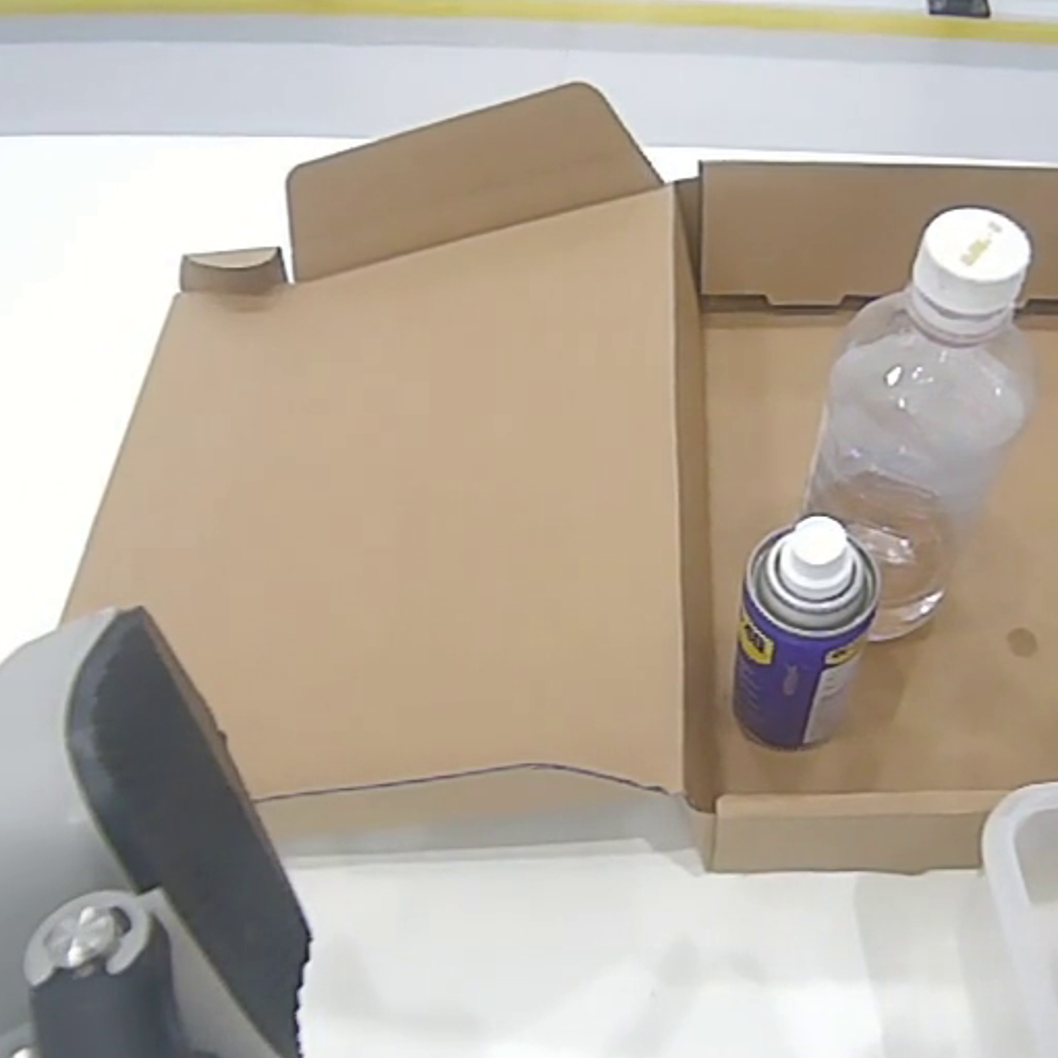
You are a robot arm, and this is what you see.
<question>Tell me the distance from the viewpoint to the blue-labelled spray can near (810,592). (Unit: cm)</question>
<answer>Maybe 31.3 centimeters.</answer>
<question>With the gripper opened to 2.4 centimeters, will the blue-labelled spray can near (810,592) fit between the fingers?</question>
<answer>No.</answer>
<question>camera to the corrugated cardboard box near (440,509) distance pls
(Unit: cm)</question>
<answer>Roughly 40.8 centimeters from the viewpoint.</answer>
